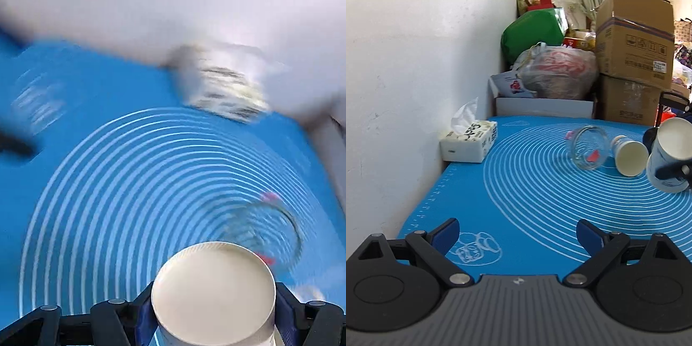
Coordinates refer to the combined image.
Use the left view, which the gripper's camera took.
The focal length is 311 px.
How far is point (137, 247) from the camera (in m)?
0.259
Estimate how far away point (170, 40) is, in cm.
38.0
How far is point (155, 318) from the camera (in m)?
0.113
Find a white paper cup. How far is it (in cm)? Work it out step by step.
Location: (213, 296)
Edge pixels: (153, 309), (274, 307)
Size in pixels = √((274 − 153)² + (309 − 307)²) = 121 px
True size ≈ 4.4 cm
Depth = focal length × true size ÷ size in pixels = 311 × 4.4 ÷ 121 = 11.3 cm
